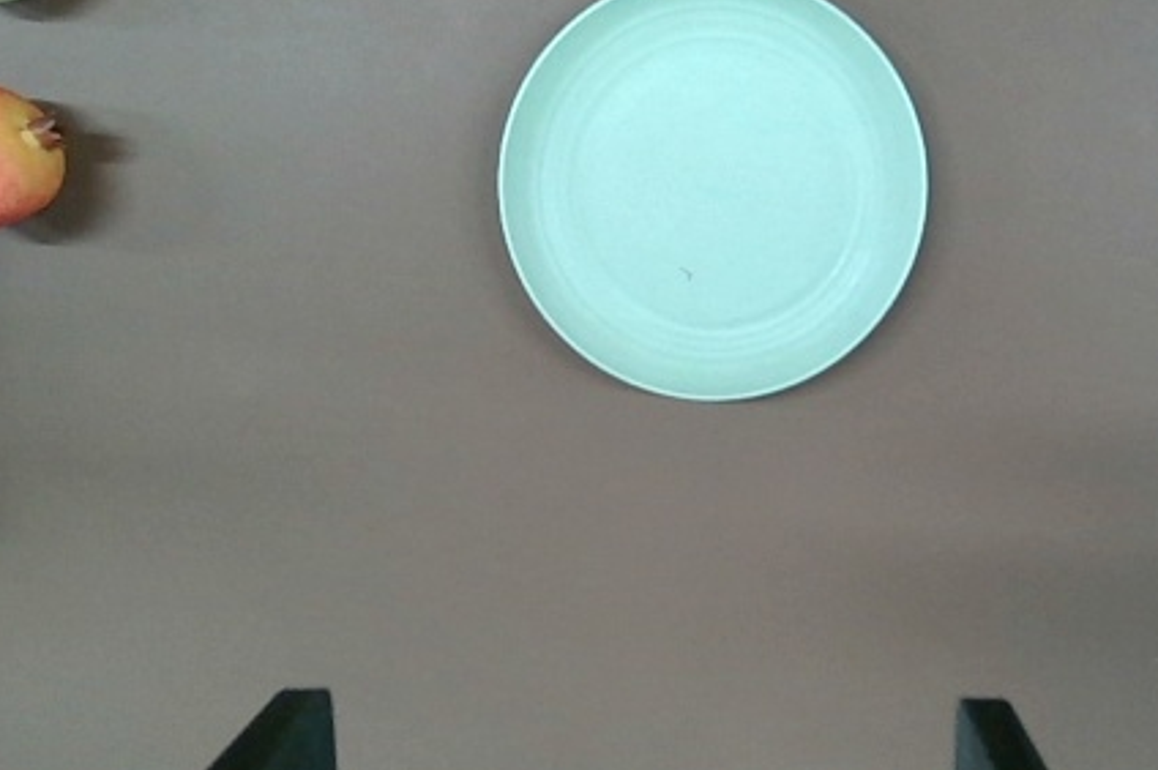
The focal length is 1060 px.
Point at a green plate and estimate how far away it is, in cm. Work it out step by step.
Pixel: (714, 146)
Opposite edges: (501, 185), (924, 185)
Apparent size = 924 - 501 = 423 px
Actual size ≈ 22.6 cm
Distance = focal length · actual size / apparent size = 1060 · 22.6 / 423 = 56.6 cm
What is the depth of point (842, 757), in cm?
64.1
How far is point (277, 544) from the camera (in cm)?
62.7
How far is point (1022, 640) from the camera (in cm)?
62.5
